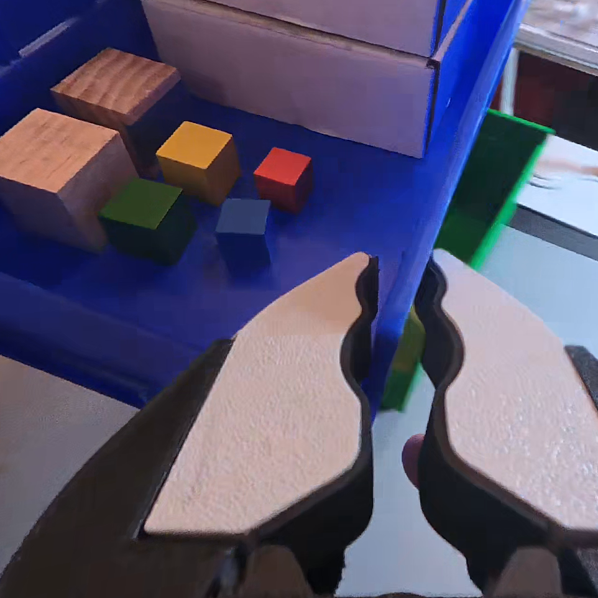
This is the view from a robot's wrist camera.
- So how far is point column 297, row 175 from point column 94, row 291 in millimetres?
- about 97 millimeters
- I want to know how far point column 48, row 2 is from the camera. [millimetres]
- about 244 millimeters
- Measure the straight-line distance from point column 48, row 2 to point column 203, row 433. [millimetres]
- about 239 millimeters
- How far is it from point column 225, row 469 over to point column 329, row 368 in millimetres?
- about 24 millimeters
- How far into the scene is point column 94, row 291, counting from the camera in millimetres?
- about 228 millimeters
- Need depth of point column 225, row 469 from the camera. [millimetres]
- about 75 millimeters
